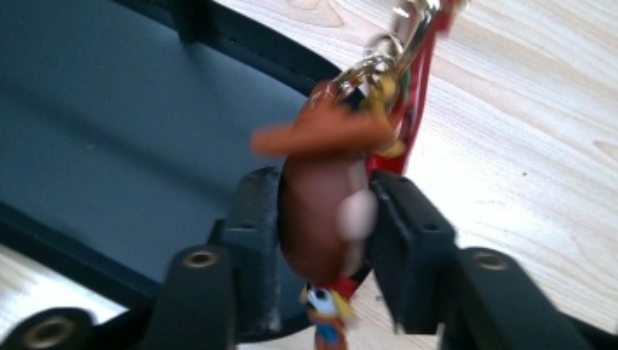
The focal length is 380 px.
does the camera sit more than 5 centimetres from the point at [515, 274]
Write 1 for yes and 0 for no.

1

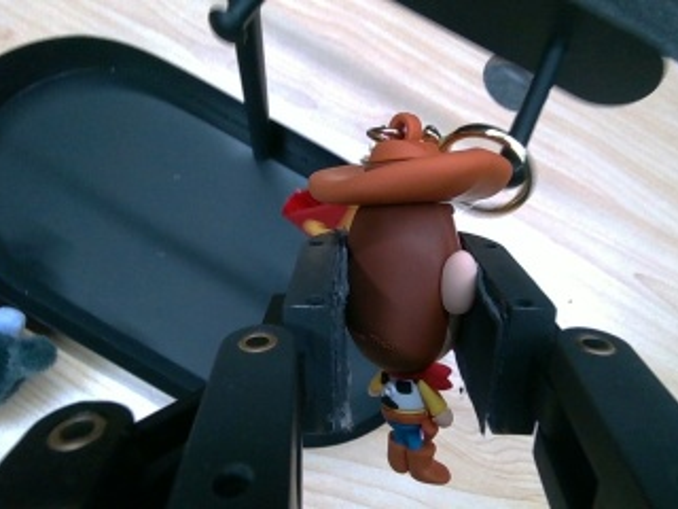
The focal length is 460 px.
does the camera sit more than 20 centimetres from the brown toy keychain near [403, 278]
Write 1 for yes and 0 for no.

0

